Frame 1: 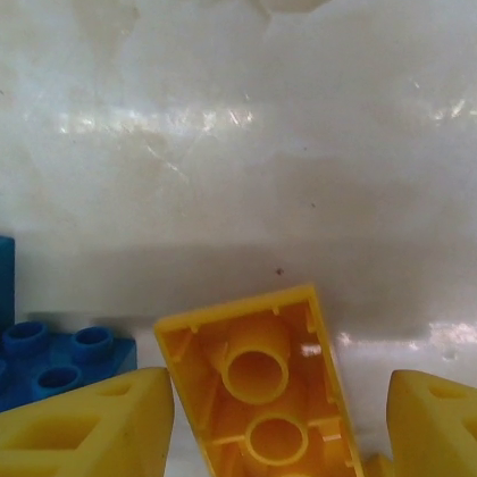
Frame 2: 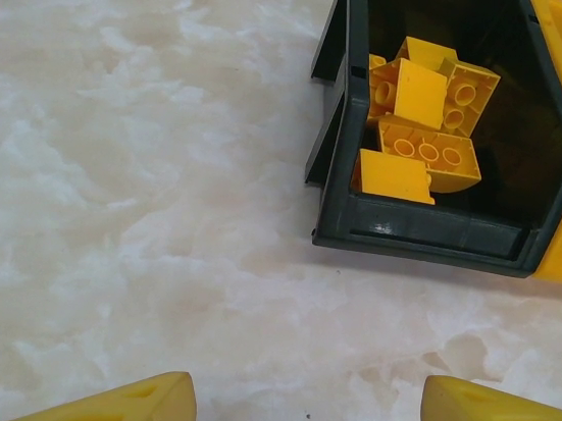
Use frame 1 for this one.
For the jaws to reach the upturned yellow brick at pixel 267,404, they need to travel 0.3 cm to the left, 0.3 cm down and 0.1 cm back.
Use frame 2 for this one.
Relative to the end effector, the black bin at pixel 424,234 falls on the right.
